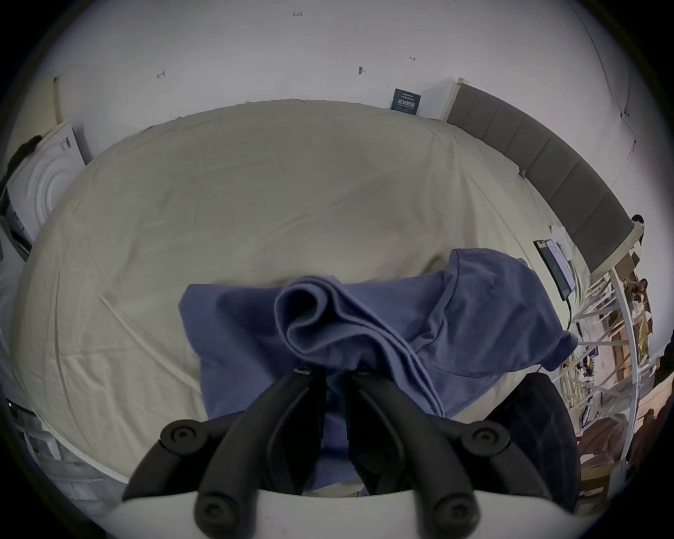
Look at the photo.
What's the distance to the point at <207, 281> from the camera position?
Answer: 16.6cm
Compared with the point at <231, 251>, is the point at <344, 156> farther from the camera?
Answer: Yes
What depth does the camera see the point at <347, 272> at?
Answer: 19.6cm
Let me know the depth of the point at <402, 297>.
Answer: 18.1cm
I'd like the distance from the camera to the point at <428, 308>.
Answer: 18.1cm
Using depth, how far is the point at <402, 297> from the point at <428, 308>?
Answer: 3.0cm
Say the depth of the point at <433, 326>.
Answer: 16.8cm
